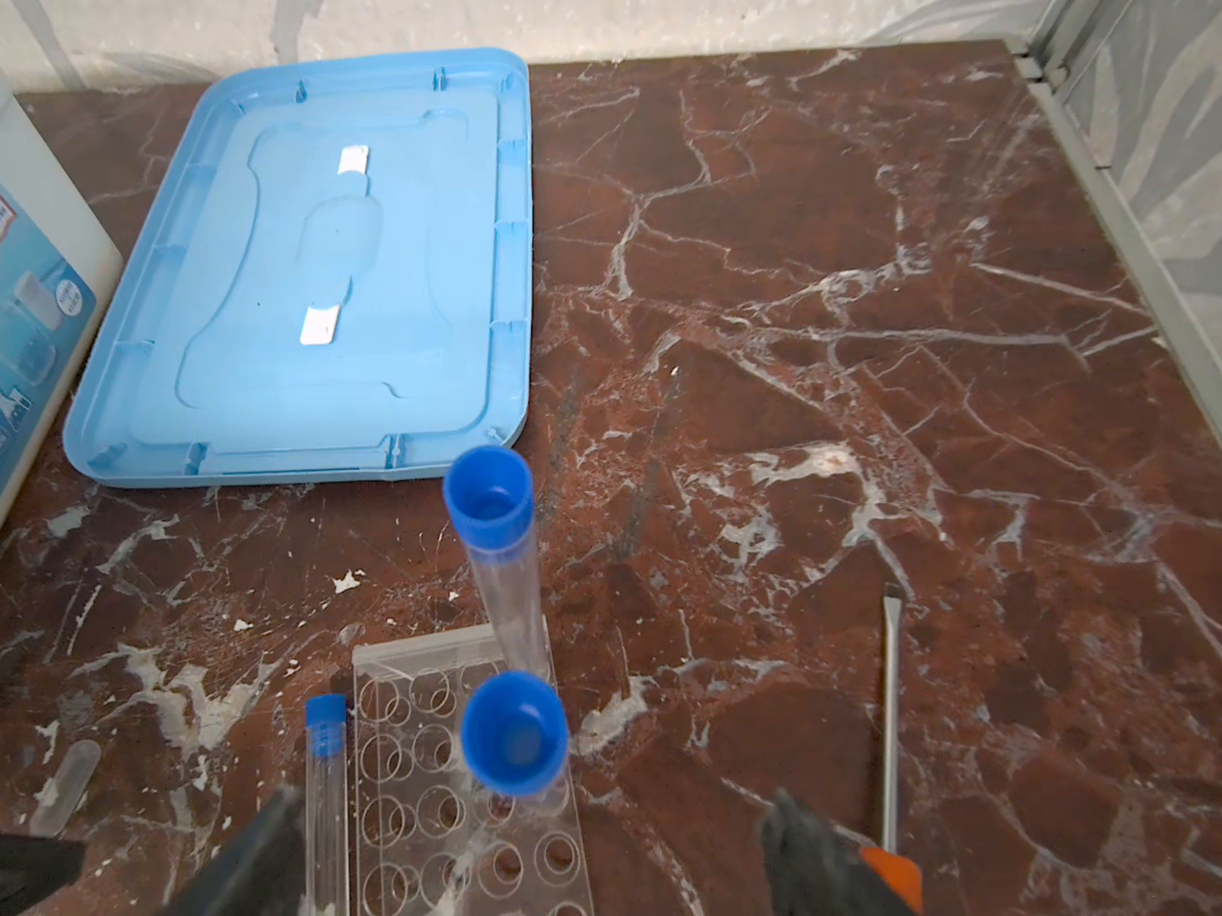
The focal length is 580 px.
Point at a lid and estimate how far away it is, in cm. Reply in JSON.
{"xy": [317, 337], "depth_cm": 33.4}
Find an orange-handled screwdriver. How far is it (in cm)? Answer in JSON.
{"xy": [906, 870], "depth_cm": 19.3}
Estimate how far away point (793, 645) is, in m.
0.24
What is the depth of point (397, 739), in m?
0.24
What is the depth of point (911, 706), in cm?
23.1
